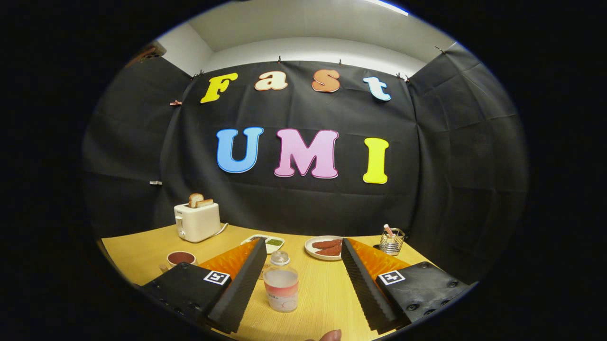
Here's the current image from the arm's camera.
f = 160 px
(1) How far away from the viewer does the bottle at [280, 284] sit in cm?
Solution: 18.3 cm.
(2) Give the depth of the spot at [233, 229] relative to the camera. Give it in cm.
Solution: 67.3 cm.
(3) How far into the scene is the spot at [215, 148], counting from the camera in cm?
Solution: 86.2 cm.
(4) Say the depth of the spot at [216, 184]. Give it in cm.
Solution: 85.0 cm.
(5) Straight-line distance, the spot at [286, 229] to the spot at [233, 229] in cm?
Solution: 28.8 cm.
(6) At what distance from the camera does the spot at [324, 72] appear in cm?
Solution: 85.6 cm.
